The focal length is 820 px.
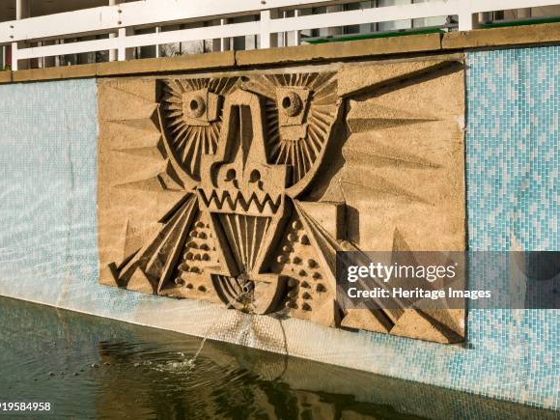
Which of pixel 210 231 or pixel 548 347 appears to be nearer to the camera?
pixel 548 347

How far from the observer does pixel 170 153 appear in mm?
7558

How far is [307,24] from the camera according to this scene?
6.76m

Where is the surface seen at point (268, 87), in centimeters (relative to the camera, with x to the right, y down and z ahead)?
(-9, -102, 682)

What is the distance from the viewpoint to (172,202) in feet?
24.7

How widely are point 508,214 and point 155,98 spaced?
3.58 meters

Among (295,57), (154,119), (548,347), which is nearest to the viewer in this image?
(548,347)

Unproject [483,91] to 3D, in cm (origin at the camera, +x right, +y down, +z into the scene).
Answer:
(140, -82, 566)

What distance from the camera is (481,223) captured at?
570 cm

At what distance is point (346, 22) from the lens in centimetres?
646

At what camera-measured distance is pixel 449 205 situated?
228 inches

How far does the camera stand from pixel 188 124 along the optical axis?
24.4 feet

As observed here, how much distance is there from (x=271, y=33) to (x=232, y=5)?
0.54 m

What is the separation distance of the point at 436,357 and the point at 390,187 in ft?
4.19

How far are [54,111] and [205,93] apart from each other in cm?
235

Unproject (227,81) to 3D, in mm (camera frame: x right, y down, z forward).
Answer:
(-455, -1111, 7111)

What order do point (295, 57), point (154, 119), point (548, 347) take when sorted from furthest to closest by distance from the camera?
point (154, 119), point (295, 57), point (548, 347)

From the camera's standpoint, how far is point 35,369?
6.64 metres

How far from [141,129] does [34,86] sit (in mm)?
1913

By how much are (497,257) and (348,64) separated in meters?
1.85

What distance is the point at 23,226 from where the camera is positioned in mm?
9260

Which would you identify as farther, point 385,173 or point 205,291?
point 205,291

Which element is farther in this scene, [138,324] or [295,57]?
[138,324]
